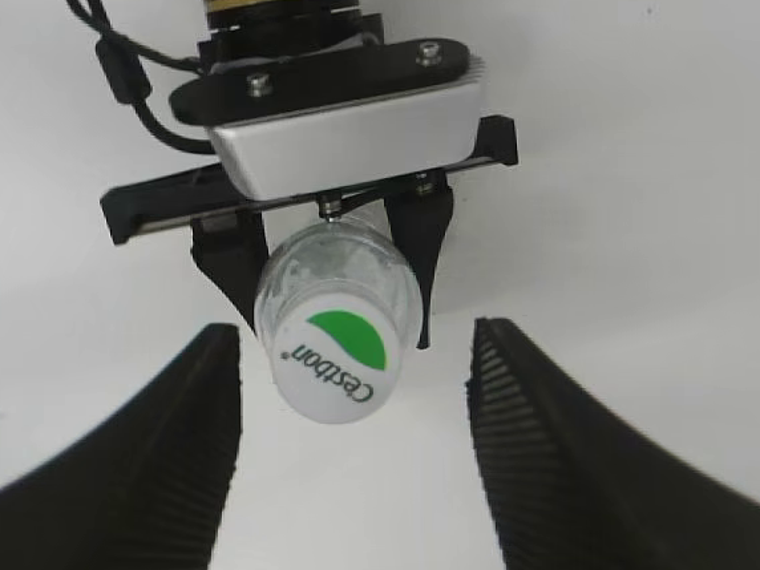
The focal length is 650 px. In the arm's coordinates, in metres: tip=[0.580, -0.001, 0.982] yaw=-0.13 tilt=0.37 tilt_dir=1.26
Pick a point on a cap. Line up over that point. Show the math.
Cap: at (330, 358)
Going straight down, the gripper lands at: (345, 326)
Error right in the picture ≈ -0.004 m
Error up in the picture ≈ -0.009 m
Picture right, in the arm's axes = (cos(yaw), sin(yaw)) = (cos(-0.13), sin(-0.13)) = (0.992, -0.130)
Picture up, in the arm's axes = (-sin(yaw), cos(yaw)) = (0.130, 0.992)
Move = error right × picture right + error up × picture up = -0.004 × (0.992, -0.130) + (-0.009) × (0.130, 0.992) = (-0.005, -0.008) m
New position = tip + move = (0.580, -0.001) + (-0.005, -0.008) = (0.575, -0.009) m
Distance to move = √((-0.005)² + (-0.008)²) = 0.009 m
Lined up before moving (within 0.02 m)? 0.009 < 0.02, so yes
